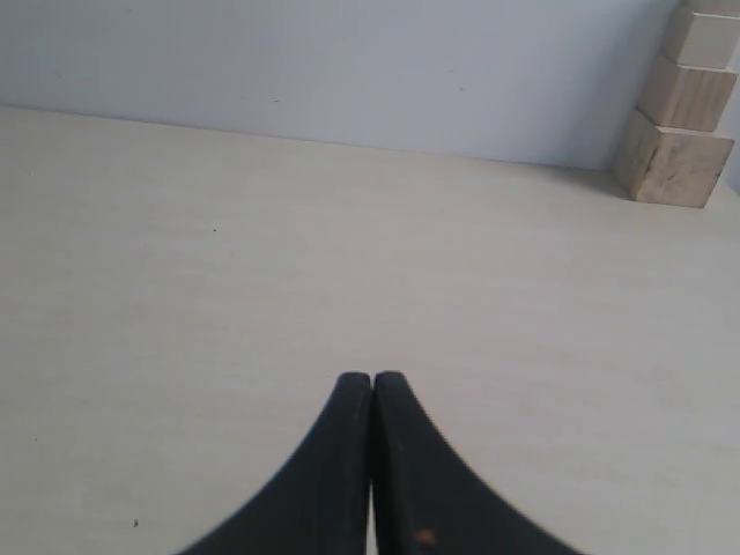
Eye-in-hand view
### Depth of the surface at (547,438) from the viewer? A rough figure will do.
The surface at (547,438) sits about 33 cm away.

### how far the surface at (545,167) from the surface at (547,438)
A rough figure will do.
Close to 40 cm.

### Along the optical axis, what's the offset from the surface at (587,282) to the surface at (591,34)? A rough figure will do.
By about 11 cm.

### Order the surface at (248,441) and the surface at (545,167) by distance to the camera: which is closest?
It looks like the surface at (248,441) is nearer.

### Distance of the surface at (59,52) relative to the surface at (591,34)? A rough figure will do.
About 55 cm, straight-line.

